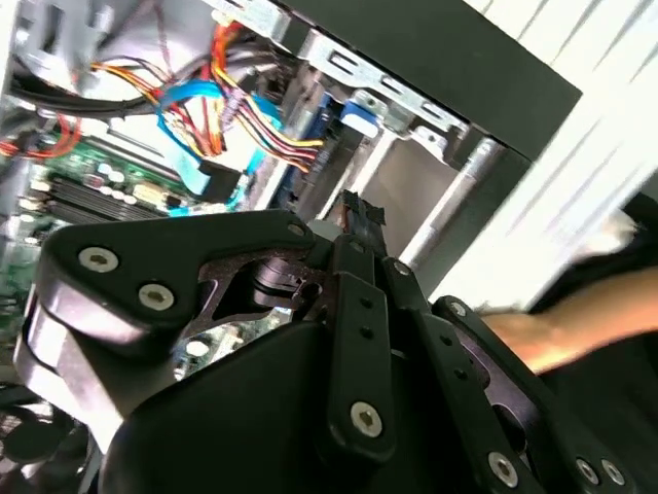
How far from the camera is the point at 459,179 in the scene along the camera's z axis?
0.20 metres

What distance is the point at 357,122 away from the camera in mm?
187

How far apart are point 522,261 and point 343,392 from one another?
44.2 cm

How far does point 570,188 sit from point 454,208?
0.910 ft

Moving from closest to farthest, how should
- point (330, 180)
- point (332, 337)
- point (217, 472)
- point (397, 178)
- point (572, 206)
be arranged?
point (217, 472)
point (332, 337)
point (330, 180)
point (397, 178)
point (572, 206)

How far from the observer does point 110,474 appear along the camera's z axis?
0.05 m

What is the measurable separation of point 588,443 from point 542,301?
0.46 meters

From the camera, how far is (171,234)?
0.279 feet

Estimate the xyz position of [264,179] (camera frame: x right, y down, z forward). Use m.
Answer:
(-0.036, -0.038, 0.233)

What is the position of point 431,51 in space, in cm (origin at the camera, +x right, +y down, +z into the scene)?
(4.2, -7.9, 16.5)

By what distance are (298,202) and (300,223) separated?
97 millimetres

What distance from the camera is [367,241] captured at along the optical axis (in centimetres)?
14.3

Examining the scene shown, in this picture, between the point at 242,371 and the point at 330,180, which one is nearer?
the point at 242,371

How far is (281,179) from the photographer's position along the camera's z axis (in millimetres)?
212

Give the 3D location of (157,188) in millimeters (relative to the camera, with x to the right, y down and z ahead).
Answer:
(-140, -46, 334)

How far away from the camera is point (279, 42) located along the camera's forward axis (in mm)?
160

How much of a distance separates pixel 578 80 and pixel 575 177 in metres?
0.10

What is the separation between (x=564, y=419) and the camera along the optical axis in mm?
91

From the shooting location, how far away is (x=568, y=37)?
33.9cm

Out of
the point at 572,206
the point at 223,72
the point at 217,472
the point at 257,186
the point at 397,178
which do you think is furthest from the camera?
the point at 572,206

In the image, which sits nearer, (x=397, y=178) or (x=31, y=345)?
(x=31, y=345)

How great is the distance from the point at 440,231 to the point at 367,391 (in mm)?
154
